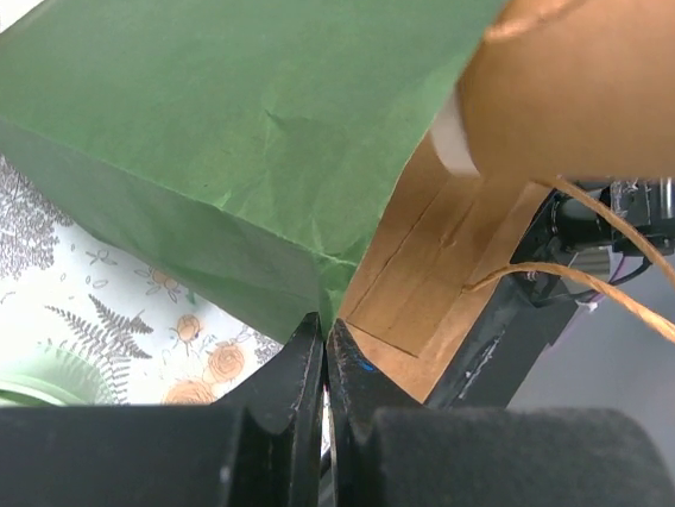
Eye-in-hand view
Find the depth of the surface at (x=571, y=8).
Looks like 120 mm.

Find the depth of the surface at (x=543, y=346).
Looks like 504 mm.

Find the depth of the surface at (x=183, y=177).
Looks like 124 mm.

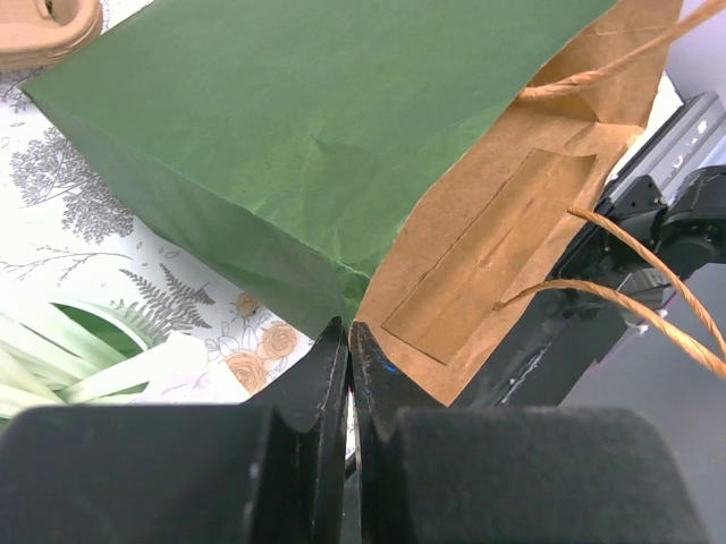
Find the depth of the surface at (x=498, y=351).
Looks like 443 mm.

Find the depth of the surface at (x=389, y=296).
Looks like 237 mm.

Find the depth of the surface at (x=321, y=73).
Looks like 161 mm.

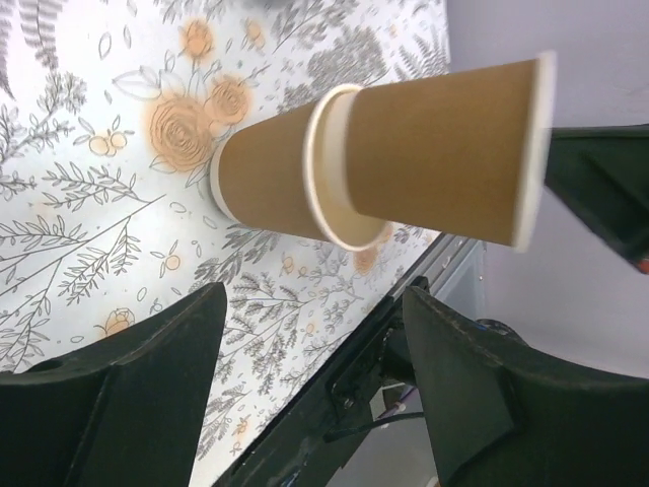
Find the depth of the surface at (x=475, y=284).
Looks like 647 mm.

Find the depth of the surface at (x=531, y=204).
Looks like 150 mm.

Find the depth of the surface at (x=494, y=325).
Looks like 397 mm.

